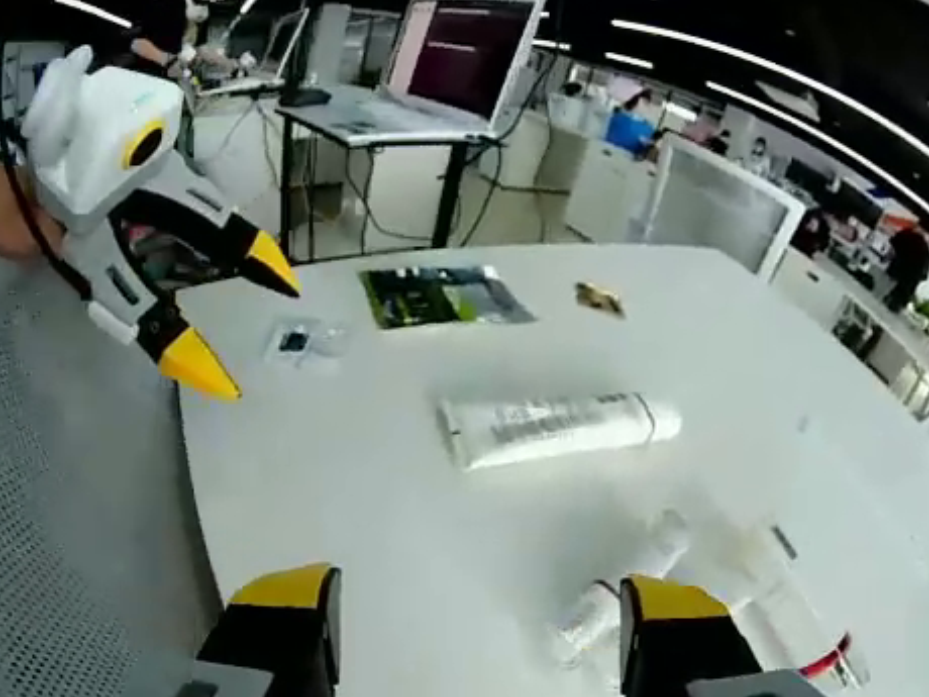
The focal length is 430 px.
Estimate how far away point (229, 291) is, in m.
0.359
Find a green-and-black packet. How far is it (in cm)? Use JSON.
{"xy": [445, 295], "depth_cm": 42.4}
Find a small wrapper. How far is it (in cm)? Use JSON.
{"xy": [600, 300], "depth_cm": 51.0}
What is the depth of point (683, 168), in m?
0.979
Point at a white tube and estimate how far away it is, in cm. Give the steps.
Pixel: (556, 423)
Endpoints: (558, 401), (561, 456)
Apparent size = sqrt((561 - 558)^2 + (456 - 401)^2) = 55 px
Real size ≈ 4.0 cm
Depth = focal length * real size / apparent size = 430 * 4.0 / 55 = 31.3 cm
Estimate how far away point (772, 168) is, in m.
3.613
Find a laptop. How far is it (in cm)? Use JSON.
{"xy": [453, 65], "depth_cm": 57.9}
